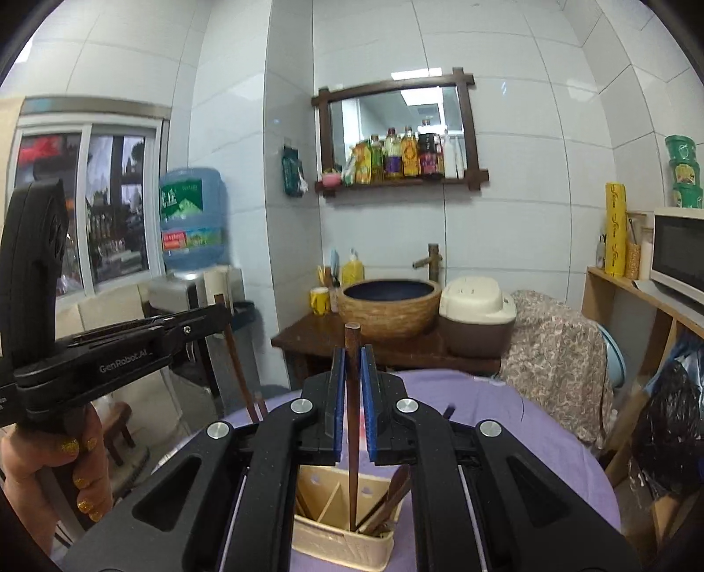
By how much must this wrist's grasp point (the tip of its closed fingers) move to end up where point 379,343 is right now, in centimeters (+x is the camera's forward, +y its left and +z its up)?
(73.2, -8.5, -15.4)

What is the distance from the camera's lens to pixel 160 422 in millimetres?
896

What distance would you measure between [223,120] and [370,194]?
75.1 centimetres

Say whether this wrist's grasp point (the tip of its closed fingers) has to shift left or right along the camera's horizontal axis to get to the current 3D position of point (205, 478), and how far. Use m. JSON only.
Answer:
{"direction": "left", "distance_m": 0.036}

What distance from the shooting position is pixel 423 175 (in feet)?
3.20

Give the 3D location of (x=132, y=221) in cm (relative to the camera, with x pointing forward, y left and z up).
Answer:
(88.5, 97.7, 27.9)

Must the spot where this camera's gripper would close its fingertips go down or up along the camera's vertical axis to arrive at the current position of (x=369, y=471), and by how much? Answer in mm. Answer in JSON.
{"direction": "down", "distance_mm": 275}

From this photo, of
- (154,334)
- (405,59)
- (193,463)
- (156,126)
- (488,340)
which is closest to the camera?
(193,463)

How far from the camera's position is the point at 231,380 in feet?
3.19

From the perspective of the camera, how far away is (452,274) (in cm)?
113.1

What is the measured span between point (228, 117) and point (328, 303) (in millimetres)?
946

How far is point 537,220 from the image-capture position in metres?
0.93

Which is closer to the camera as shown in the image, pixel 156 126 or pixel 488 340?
pixel 488 340

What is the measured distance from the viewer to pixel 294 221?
1102 millimetres

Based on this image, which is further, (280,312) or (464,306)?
(280,312)

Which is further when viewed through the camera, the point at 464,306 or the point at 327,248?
the point at 327,248

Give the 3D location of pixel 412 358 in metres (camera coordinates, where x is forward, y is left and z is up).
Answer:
(0.771, -0.180, -0.219)

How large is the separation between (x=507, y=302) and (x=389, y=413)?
81.0 centimetres

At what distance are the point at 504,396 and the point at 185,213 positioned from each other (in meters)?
1.10

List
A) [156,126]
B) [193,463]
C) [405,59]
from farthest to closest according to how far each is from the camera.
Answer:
[405,59] > [156,126] > [193,463]

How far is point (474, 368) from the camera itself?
690 millimetres

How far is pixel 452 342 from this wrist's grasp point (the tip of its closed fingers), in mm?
678

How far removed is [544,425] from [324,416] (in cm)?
54.6

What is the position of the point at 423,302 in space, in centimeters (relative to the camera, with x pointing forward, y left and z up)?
(82.7, -22.2, -5.7)

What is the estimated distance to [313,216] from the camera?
1.24 metres

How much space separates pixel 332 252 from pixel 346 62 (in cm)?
101.7

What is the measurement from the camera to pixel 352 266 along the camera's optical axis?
121.4cm
